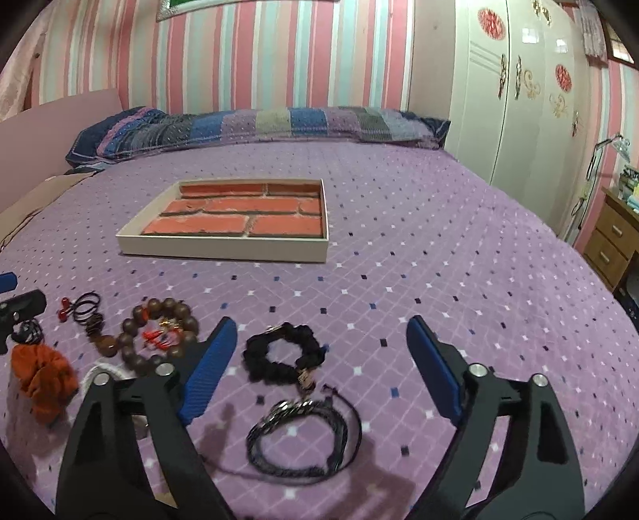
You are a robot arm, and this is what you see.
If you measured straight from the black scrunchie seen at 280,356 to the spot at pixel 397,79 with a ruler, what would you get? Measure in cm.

189.2

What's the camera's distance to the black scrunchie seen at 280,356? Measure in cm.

20.3

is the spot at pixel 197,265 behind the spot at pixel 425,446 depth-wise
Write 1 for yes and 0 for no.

1

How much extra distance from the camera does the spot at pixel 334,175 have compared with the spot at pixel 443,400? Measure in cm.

55.4

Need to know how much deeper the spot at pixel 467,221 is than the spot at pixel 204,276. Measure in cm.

15.6

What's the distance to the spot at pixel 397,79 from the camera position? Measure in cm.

138.5

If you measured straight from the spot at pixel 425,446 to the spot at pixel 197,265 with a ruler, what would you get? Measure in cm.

32.3

